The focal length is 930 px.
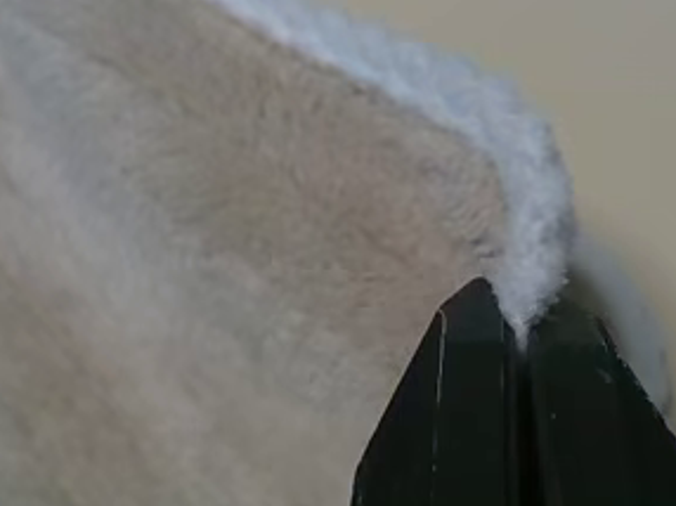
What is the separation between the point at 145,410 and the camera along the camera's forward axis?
156 millimetres

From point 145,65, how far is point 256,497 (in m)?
0.082

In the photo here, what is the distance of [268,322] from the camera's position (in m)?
0.155

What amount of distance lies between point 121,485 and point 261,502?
0.023m

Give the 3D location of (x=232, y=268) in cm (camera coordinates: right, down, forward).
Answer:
(-1.8, 0.3, 16.0)

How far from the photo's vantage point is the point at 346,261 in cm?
15.2

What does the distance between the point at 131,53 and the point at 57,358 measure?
0.191 ft

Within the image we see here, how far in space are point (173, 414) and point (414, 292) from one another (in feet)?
0.147

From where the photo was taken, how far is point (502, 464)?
8.7 cm

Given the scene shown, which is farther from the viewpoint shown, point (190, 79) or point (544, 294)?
point (190, 79)

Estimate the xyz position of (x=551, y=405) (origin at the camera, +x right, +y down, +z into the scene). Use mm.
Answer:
(22, 16, 93)

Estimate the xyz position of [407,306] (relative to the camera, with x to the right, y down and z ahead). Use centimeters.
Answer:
(1.1, 0.9, 14.7)

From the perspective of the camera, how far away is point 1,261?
171 millimetres

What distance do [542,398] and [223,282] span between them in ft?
0.254

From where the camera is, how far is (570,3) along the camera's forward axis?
0.213m

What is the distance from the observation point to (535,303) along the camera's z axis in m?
0.113

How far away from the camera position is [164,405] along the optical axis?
156mm

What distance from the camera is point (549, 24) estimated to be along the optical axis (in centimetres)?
21.1
